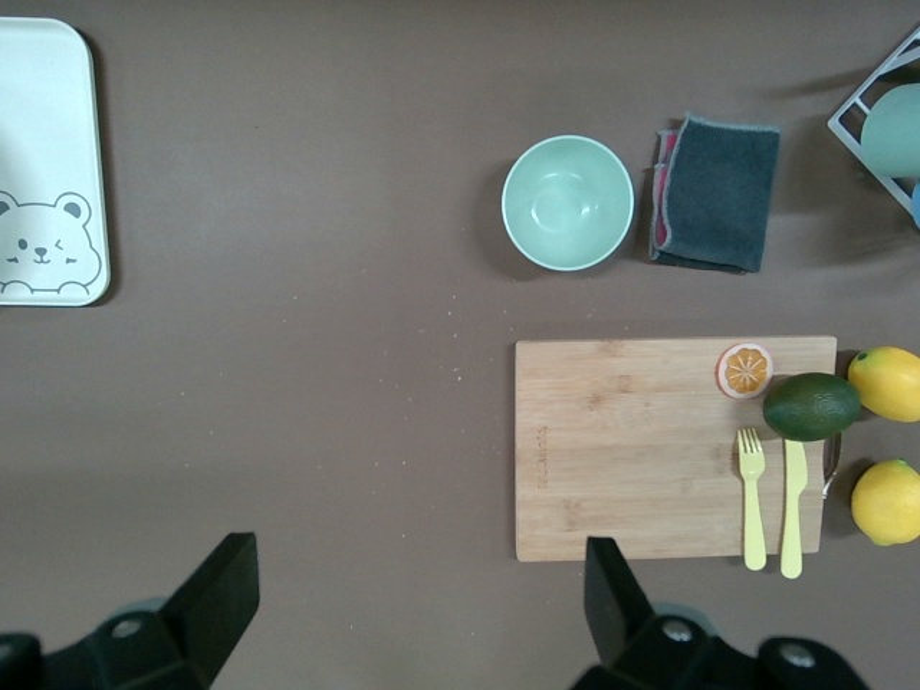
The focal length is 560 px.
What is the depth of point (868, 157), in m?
0.506
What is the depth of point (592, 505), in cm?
58.5
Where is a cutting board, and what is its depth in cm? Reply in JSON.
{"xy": [627, 424], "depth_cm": 57.2}
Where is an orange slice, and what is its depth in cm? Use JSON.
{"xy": [745, 365], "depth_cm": 56.1}
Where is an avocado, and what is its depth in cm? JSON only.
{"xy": [810, 406], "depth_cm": 51.5}
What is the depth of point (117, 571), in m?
0.608
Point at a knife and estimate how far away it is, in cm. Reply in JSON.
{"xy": [797, 466], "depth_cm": 57.8}
